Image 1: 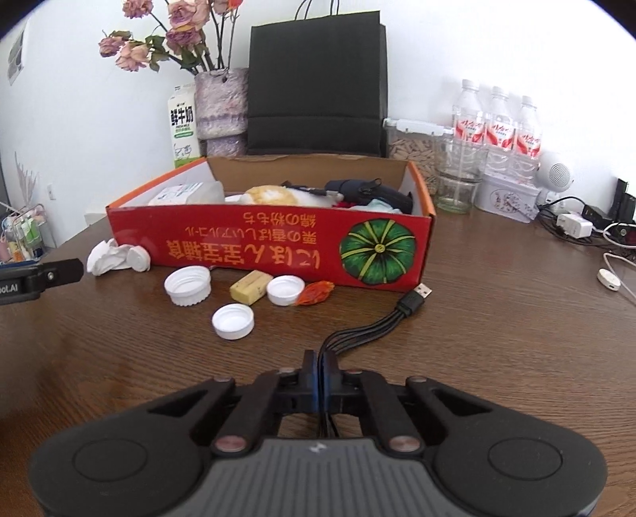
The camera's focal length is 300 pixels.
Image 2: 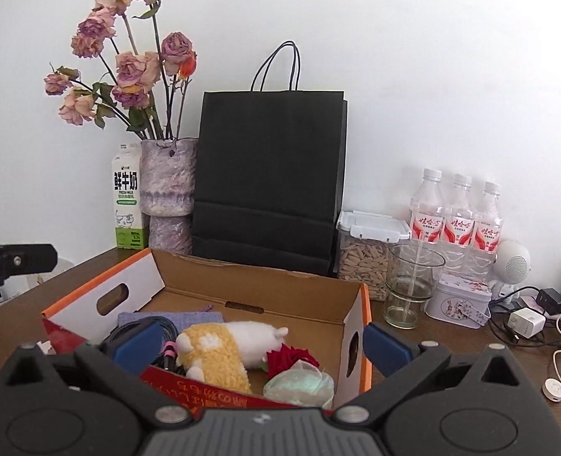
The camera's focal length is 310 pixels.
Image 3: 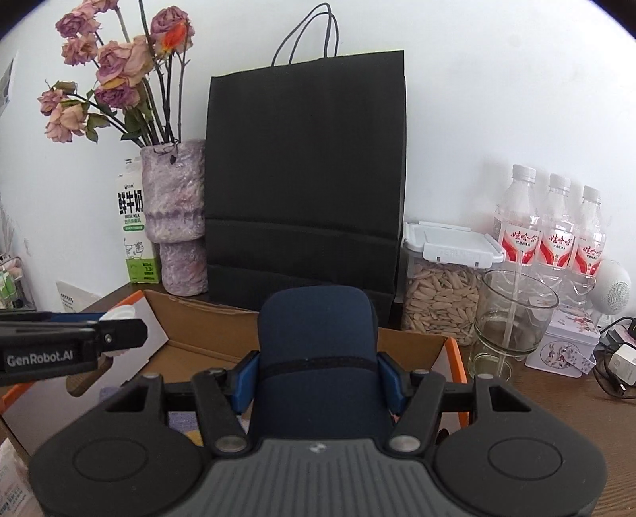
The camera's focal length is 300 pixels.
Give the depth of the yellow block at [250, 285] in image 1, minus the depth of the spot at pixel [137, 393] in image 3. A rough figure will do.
164 mm
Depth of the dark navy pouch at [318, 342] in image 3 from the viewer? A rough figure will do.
127 mm
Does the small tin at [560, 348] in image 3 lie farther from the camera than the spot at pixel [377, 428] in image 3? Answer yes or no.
yes
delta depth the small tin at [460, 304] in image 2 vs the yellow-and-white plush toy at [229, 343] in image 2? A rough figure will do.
139 mm
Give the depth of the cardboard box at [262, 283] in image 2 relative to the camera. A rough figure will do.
433 mm
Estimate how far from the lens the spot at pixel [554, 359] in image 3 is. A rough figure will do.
268 mm
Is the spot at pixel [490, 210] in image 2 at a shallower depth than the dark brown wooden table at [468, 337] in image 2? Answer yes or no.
no
